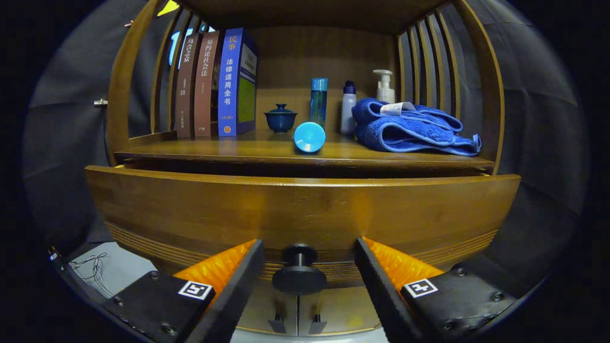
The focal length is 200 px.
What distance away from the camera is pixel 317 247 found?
147mm

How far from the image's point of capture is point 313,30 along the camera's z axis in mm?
410

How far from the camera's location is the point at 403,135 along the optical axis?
0.212 m

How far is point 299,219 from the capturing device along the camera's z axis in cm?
13.8

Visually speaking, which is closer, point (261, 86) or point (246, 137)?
point (246, 137)

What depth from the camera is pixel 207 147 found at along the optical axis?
218mm

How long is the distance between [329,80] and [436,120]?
33.0cm

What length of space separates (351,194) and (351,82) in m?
0.347

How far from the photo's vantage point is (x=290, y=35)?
16.32 inches

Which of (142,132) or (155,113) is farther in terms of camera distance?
(142,132)

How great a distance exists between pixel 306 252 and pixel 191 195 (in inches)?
4.05

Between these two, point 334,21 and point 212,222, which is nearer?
point 212,222

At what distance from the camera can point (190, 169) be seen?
0.596 feet

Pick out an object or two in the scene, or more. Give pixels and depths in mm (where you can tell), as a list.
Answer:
- pump bottle [384,86]: 380 mm
- wooden countertop [208,149]
- blue bottle [318,99]: 385 mm
- lidded blue teacup [281,117]: 380 mm
- white bottle [347,108]
- folded blue towel [412,131]: 205 mm

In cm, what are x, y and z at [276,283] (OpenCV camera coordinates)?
(-2.0, 9.2, 11.8)

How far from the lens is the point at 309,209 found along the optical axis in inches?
5.32

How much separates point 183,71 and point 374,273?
437mm

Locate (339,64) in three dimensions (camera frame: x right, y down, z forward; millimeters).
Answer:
(91, -325, 443)
